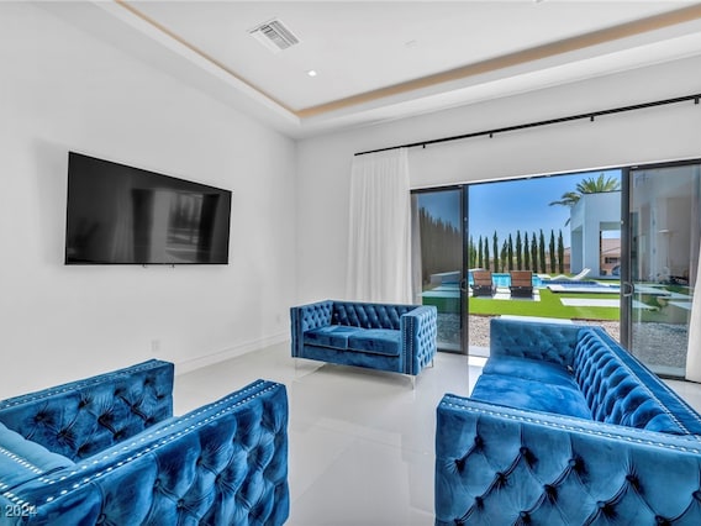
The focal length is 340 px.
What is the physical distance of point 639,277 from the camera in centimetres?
370

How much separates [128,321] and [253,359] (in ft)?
5.03

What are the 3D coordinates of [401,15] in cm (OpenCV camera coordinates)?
(46, -222, 304)

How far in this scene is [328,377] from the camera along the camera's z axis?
3.85m

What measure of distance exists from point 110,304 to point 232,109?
2.86 metres

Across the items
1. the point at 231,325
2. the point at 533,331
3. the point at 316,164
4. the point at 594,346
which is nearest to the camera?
the point at 594,346

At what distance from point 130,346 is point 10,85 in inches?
94.5

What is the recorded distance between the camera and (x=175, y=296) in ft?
13.1

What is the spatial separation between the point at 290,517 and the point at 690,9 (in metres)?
5.01

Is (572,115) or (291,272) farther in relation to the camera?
(291,272)

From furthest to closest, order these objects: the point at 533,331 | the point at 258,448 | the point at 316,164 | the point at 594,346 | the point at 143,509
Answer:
the point at 316,164 > the point at 533,331 > the point at 594,346 > the point at 258,448 > the point at 143,509

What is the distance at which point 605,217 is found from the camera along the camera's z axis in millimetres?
4153

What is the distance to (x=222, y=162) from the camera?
4.53m

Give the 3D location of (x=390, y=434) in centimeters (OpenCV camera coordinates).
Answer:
(31, 130, 258)

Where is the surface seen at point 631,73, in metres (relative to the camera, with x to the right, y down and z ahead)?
(3.03, -2.04, 3.56)

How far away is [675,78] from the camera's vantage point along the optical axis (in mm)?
3371

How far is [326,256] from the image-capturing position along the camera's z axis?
5577mm

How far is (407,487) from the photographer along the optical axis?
6.52 ft

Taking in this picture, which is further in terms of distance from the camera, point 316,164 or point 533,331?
point 316,164

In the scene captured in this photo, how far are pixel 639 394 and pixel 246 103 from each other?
4.80 meters

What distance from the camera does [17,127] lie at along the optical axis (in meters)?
2.80

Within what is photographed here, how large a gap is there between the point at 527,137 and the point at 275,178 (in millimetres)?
3602

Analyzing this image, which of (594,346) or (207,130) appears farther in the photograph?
(207,130)
